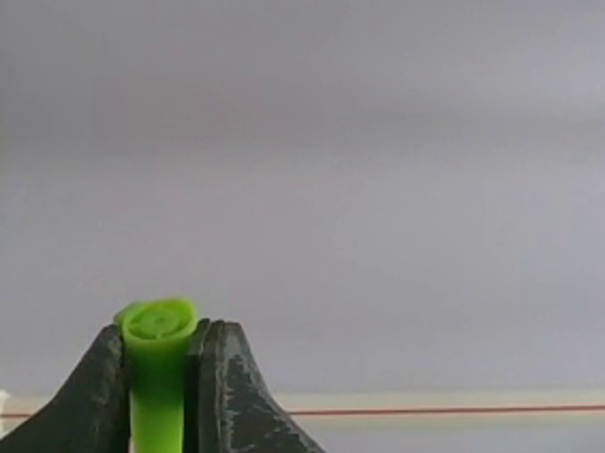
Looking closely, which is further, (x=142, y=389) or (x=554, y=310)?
(x=554, y=310)

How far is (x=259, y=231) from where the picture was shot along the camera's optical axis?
75.7cm

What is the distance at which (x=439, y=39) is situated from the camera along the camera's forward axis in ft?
2.60

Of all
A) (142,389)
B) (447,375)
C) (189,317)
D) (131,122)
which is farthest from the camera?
(131,122)

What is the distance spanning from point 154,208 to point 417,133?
0.748ft

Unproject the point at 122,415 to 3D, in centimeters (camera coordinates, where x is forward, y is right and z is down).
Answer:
(10.1, -2.0, 2.1)

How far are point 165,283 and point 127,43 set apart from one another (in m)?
0.22

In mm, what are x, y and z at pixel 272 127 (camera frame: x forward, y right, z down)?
(777, -27, -85)

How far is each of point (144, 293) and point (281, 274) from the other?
0.11 m

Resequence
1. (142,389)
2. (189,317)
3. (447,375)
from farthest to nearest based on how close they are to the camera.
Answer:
(447,375)
(189,317)
(142,389)

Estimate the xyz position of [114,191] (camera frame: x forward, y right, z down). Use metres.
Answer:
(0.766, -0.160, -0.030)

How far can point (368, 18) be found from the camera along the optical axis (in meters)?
0.80

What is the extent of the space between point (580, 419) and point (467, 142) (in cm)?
24.3

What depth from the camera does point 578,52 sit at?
2.580 ft

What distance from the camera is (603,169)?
76.5cm

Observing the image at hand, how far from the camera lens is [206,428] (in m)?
0.10

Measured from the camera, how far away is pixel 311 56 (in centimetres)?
79.0

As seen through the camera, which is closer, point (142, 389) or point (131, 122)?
point (142, 389)

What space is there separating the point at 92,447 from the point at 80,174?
70.2cm

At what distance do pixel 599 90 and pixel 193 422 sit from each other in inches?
29.02

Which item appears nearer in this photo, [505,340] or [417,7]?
[505,340]

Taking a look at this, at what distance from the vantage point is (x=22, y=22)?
31.49 inches

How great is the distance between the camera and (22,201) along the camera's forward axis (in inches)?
30.08
